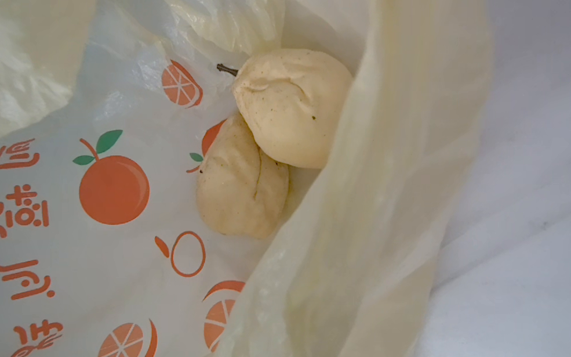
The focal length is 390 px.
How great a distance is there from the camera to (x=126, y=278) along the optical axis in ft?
0.82

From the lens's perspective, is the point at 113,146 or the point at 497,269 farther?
the point at 113,146

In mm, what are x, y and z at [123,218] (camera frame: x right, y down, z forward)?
(-106, 24, 258)

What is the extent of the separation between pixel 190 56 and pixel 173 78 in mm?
18

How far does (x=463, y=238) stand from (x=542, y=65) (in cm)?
9.9

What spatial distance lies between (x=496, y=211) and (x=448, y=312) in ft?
0.22

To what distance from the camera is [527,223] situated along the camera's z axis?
214mm

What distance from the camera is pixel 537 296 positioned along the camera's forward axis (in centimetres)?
21.3

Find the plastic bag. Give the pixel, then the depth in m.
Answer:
(25, 210), 0.235 m

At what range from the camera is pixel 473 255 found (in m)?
0.23

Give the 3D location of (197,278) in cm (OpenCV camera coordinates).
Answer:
(-6.0, 6.4, 26.6)

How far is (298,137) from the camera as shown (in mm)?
211

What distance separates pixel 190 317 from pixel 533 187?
0.22m

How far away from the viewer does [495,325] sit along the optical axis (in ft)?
0.74

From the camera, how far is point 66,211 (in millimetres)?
246

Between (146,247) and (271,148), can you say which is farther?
(146,247)

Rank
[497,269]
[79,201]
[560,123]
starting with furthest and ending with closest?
[79,201]
[497,269]
[560,123]

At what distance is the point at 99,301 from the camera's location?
242 mm
